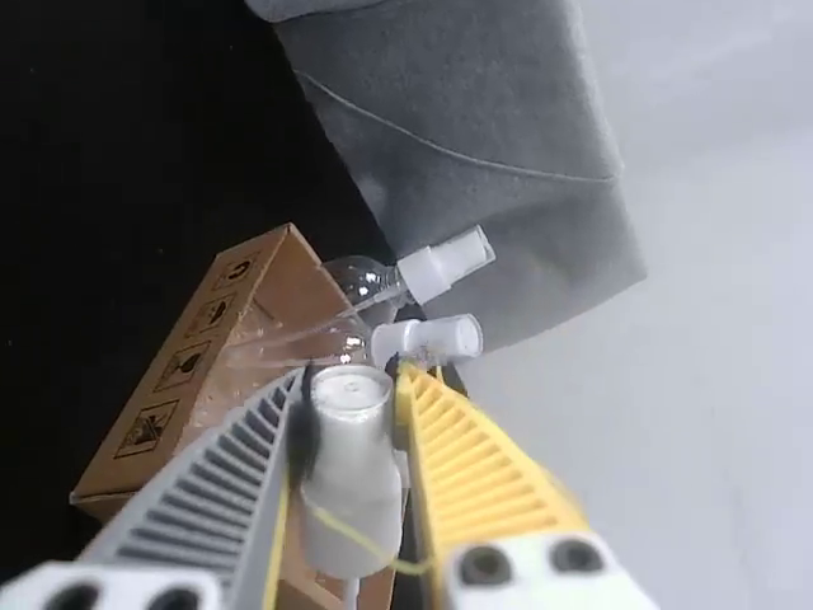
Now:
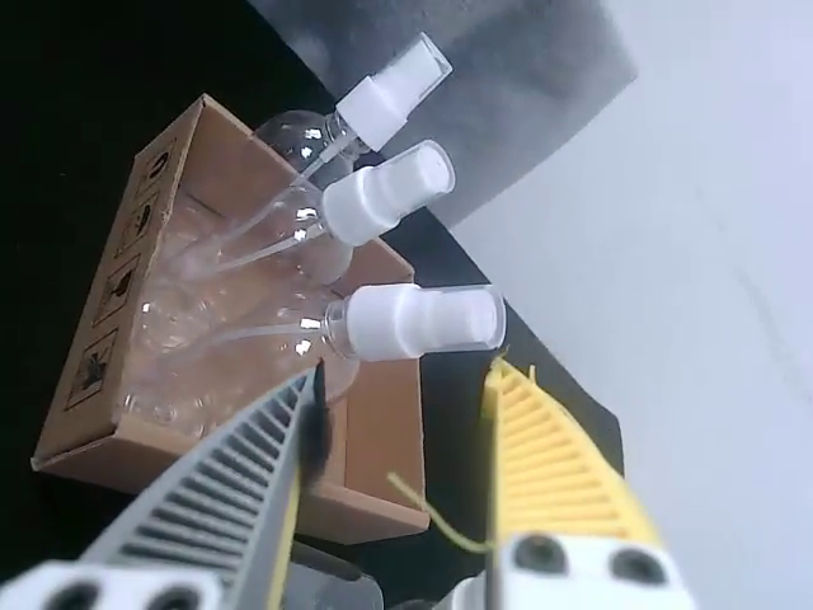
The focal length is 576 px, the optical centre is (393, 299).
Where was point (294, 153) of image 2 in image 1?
[353, 289]
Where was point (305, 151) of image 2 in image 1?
[362, 290]
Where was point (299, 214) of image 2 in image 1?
[348, 341]
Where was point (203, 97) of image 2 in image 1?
[289, 225]
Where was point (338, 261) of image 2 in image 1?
hidden
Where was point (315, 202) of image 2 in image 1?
[362, 334]
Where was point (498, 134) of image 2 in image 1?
[516, 296]
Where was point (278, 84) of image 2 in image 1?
[341, 215]
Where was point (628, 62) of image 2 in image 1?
[639, 266]
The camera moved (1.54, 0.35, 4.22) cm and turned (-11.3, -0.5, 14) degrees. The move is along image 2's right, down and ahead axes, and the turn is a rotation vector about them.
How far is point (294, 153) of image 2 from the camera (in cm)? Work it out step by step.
Same point in image 1: (353, 289)
Lens distortion: small
With the camera's turn undone = (353, 289) rotated by (11.3, 0.5, -14) degrees = (342, 184)
Parallax in x = 342 - 294 = 48 px
Pixels from centre = 342 - 393 = -51 px
Depth = (focal length × move right - pixels from centre × move ahead) / parallax = (576 × 1.54 - (-51) × 4.22) / 48 = (887.04 - (-215.22)) / 48 = 1102.26 / 48 = 23.0 cm
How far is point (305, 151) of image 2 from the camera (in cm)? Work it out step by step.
Same point in image 1: (362, 290)
Lens distortion: small
With the camera's turn undone = (362, 290) rotated by (11.3, 0.5, -14) degrees = (351, 183)
Parallax in x = 351 - 305 = 46 px
Pixels from centre = 351 - 393 = -42 px
Depth = (focal length × move right - pixels from centre × move ahead) / parallax = (576 × 1.54 - (-42) × 4.22) / 46 = (887.04 - (-177.24)) / 46 = 1064.28 / 46 = 23.1 cm
